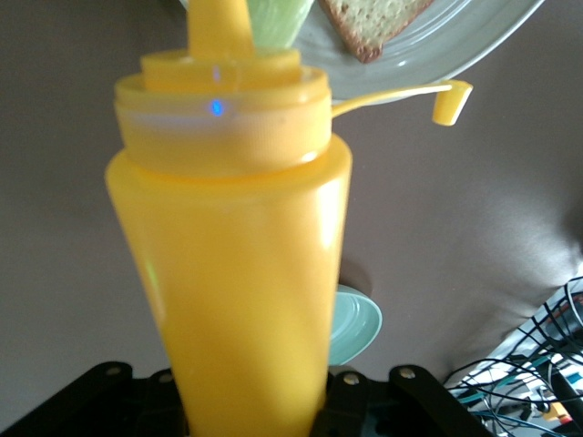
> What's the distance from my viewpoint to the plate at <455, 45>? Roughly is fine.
7 inches
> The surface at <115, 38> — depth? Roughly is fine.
6 inches
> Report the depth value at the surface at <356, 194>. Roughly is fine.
11 inches
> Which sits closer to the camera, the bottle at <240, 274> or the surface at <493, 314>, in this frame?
the bottle at <240, 274>
